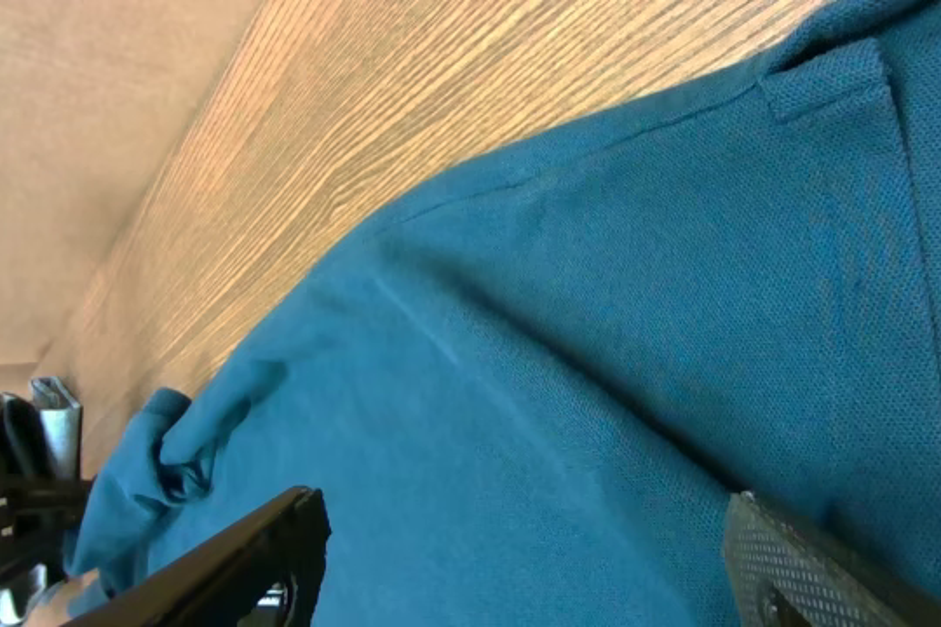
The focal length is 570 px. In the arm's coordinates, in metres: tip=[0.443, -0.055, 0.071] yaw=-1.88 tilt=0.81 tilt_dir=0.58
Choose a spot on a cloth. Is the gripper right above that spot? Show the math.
Cloth: at (640, 323)
Where the gripper would land: (704, 450)
Offset right in the image ≈ -0.019 m
Offset up in the image ≈ 0.035 m
Image right, in the arm's axes = (cos(yaw), sin(yaw)) = (cos(-1.88), sin(-1.88)) = (-0.304, -0.953)
Image up, in the arm's axes = (-sin(yaw), cos(yaw)) = (0.953, -0.304)
Move = offset right × image right + offset up × image up = -0.019 × (-0.304, -0.953) + 0.035 × (0.953, -0.304) = (0.039, 0.007) m
Target = tip + move = (0.443, -0.055) + (0.039, 0.007) = (0.482, -0.048) m
Distance to move = √(0.039² + 0.007²) = 0.040 m
Lined up (within 0.02 m)? 0.040 ≥ 0.02, so no
